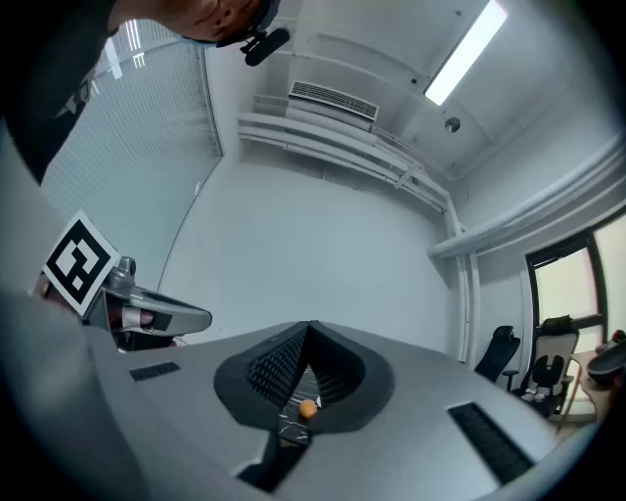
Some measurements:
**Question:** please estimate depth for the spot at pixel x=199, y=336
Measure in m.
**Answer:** 0.896 m.

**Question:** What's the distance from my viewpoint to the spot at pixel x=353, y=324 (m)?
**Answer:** 1.262 m.

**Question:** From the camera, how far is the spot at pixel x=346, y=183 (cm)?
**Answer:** 181.5 cm.

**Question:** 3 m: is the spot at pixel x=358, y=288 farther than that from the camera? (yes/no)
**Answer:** No.

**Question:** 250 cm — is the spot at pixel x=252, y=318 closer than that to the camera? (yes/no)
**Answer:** Yes.

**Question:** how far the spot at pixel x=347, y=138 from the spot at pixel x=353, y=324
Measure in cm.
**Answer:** 185.7 cm.

